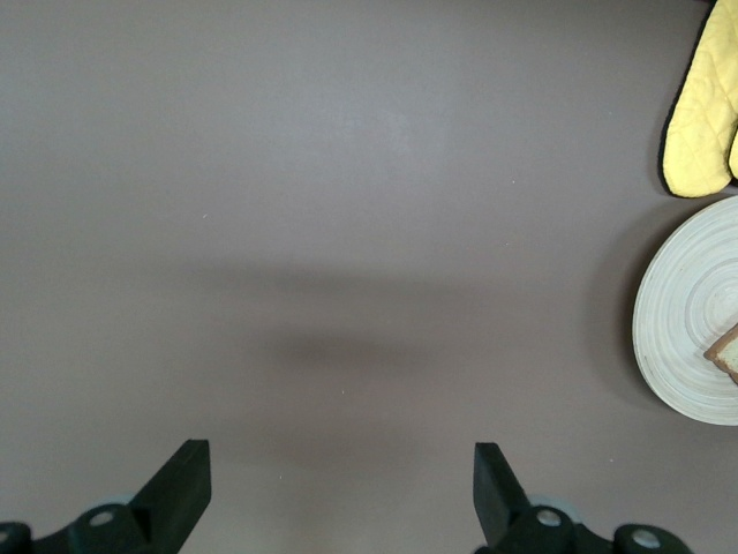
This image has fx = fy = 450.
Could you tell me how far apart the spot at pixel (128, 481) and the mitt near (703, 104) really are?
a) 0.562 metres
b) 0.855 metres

b)

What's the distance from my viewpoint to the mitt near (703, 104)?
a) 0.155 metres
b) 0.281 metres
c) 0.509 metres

c)

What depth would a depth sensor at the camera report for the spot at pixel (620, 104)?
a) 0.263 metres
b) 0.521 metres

b)

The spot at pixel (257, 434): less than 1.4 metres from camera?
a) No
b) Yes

b)

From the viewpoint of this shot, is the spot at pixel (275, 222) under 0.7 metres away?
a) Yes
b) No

a)

